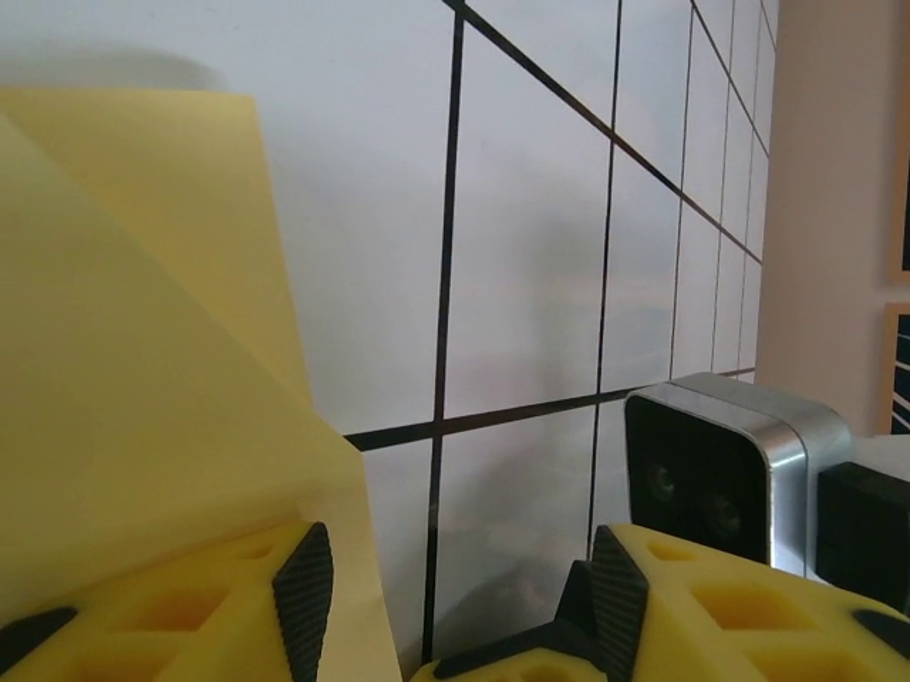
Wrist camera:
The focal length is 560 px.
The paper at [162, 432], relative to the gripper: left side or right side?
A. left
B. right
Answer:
A
